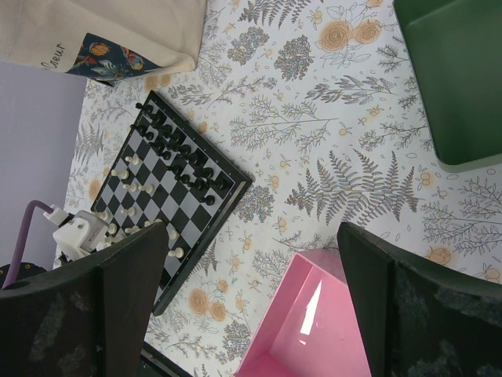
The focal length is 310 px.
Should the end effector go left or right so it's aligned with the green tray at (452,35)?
Right
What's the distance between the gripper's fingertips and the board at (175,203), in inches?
14.6 in
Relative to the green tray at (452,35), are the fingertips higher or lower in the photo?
Lower
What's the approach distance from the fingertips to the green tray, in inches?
9.7 in
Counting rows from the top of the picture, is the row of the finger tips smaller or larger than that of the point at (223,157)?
Larger
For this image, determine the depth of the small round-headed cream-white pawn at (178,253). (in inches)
19.0 in
